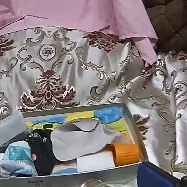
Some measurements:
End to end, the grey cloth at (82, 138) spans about 11 centimetres.
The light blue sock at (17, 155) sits 41 centimetres from the camera.
